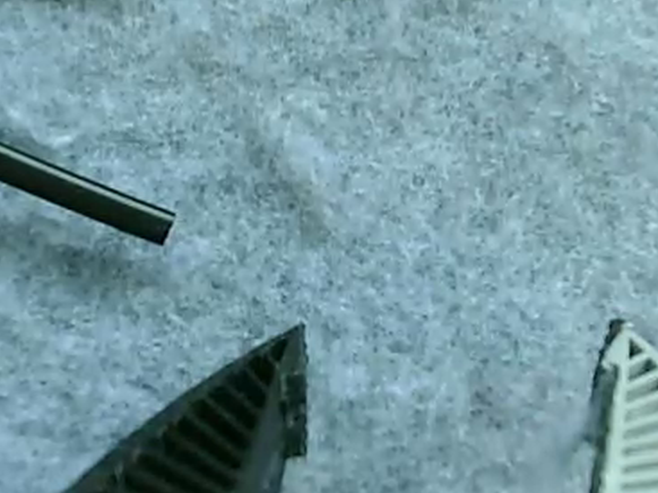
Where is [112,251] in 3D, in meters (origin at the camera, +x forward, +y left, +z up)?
(0.128, 0.034, -0.001)

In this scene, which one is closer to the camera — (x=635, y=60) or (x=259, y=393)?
(x=259, y=393)

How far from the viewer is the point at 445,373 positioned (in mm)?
131

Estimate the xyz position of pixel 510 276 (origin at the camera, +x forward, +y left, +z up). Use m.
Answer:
(0.132, -0.030, -0.005)

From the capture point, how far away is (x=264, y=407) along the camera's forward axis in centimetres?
10.9

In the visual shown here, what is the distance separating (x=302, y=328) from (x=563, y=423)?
0.151 feet

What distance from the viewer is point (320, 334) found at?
0.427ft

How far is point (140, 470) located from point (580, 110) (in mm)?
88

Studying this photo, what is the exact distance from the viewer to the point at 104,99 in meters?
0.129

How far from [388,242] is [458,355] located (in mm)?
22

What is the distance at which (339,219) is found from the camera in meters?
0.130

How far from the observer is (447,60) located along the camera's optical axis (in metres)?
0.132

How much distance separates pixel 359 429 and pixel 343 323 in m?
0.017

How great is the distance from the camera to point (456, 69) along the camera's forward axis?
0.432 feet

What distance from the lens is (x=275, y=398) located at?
11.2 cm

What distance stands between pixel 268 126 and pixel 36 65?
0.037m

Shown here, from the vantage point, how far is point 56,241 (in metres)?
0.128

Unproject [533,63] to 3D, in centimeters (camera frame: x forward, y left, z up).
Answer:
(13.2, -3.4, 3.0)

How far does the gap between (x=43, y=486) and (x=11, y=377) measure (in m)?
0.018
